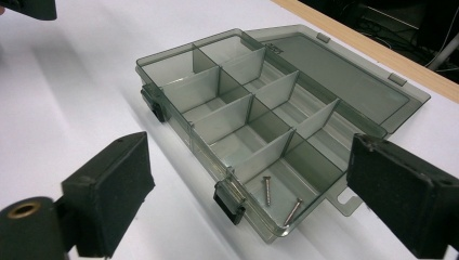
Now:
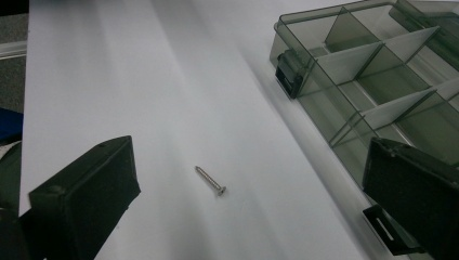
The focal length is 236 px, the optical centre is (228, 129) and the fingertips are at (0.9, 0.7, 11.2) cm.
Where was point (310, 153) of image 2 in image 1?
[176, 162]
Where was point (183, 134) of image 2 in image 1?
[63, 171]
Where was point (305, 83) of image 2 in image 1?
[164, 109]
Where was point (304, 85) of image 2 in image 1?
[165, 110]
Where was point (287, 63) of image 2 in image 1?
[146, 95]
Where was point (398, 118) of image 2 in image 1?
[247, 121]
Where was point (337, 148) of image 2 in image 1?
[197, 154]
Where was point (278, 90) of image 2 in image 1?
[152, 117]
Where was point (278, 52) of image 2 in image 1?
[141, 88]
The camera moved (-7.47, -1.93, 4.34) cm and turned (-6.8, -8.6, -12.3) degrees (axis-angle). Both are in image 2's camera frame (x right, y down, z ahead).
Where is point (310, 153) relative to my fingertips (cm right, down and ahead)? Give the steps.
Match in image 1: (176, 162)
Lens distortion: small
Corrected for the turn = (176, 162) rotated by (6.8, 8.6, 12.3) degrees = (210, 126)
Shift in x = 210 − 310 = -100 px
Pixels from centre = 210 − 228 = -18 px
Depth = (focal length × move right − pixels from centre × move ahead) / shift = (236 × (-7.47) − (-18) × 4.34) / (-100) = (-1762.92 − (-78.12)) / (-100) = -1684.8 / (-100) = 16.8 cm
Right of the camera = (x − centre x) × depth / focal length = (310 − 228) × 16.8 / 236 = 5.8 cm
Down from the camera = (y − centre y) × depth / focal length = (153 − 129) × 16.8 / 236 = 1.7 cm
From the fingertips = (right, down, depth) − fingertips = (5.8, 1.7, 16.8) − (0.9, 0.7, 11.2) = (4.9, 1.0, 5.6) cm
Between the fingers? no
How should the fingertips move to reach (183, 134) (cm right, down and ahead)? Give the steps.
Match in image 1: (63, 171)
Lens distortion: small
Corrected for the turn = (63, 171) rotated by (6.8, 8.6, 12.3) degrees = (110, 111)
Shift in x = 110 − 183 = -73 px
Pixels from centre = 110 − 228 = -118 px
Depth = (focal length × move right − pixels from centre × move ahead) / shift = (236 × (-7.47) − (-118) × 4.34) / (-73) = (-1762.92 − (-512.12)) / (-73) = -1250.8 / (-73) = 17.1 cm
Right of the camera = (x − centre x) × depth / focal length = (183 − 228) × 17.1 / 236 = -3.3 cm
Down from the camera = (y − centre y) × depth / focal length = (134 − 129) × 17.1 / 236 = 0.4 cm
From the fingertips = (right, down, depth) − fingertips = (-3.3, 0.4, 17.1) − (0.9, 0.7, 11.2) = (-4.2, -0.3, 5.9) cm
Between the fingers? no
